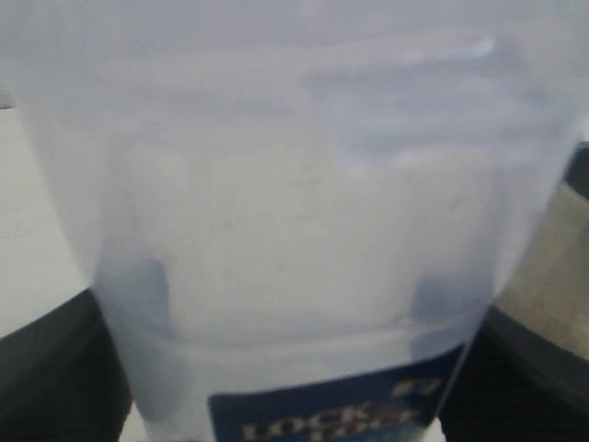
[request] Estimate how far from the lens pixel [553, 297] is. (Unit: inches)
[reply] 7.9
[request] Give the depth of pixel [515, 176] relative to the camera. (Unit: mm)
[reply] 283
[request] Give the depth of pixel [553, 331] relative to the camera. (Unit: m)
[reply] 0.202
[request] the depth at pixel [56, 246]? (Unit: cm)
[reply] 24.3
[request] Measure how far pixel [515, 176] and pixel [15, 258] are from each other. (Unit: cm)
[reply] 28.8
